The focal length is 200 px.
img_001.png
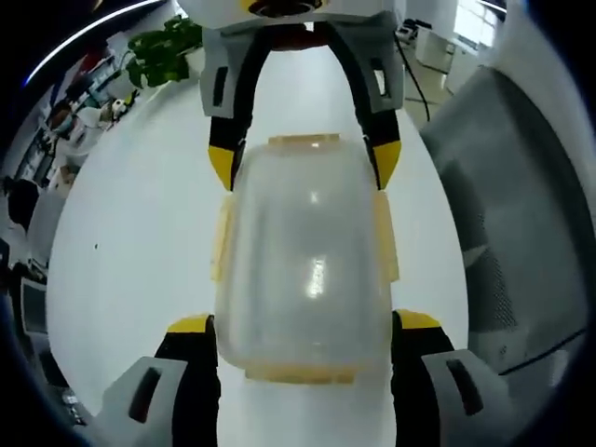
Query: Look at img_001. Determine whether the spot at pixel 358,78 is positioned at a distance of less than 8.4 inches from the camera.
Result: yep
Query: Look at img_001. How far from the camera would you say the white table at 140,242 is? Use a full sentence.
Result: The range from the camera to the white table at 140,242 is 8.5 inches.
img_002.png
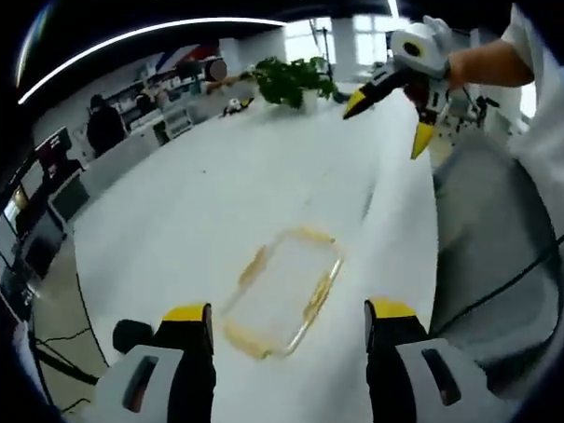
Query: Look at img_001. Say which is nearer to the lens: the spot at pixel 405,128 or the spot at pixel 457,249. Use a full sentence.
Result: Between the spot at pixel 457,249 and the spot at pixel 405,128, the nearer to the camera turns out to be the spot at pixel 457,249.
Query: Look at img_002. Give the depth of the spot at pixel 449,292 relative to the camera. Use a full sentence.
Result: The picture puts the spot at pixel 449,292 at a depth of 7.5 inches.
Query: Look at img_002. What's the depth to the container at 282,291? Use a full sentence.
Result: The z-distance from the camera to the container at 282,291 is 9.9 inches.
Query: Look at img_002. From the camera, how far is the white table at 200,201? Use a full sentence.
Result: Looking through the camera, the white table at 200,201 is about 17.2 inches away.
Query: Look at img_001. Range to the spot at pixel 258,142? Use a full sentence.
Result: The camera's distance to the spot at pixel 258,142 comes out to 10.4 inches.
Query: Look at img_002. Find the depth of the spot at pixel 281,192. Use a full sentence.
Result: The distance from the camera to the spot at pixel 281,192 is 16.2 inches.
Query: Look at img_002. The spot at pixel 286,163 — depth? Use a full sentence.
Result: The depth at the spot at pixel 286,163 is 19.5 inches.
